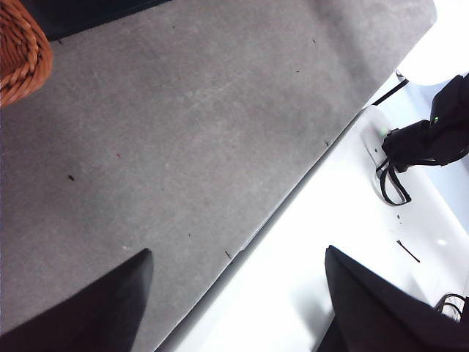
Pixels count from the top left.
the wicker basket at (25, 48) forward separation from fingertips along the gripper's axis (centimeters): 13
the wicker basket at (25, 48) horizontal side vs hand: left
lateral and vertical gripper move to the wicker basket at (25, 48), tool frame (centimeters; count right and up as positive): [-14, 7]
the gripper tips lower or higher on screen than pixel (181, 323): higher
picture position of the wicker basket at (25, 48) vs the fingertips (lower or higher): higher
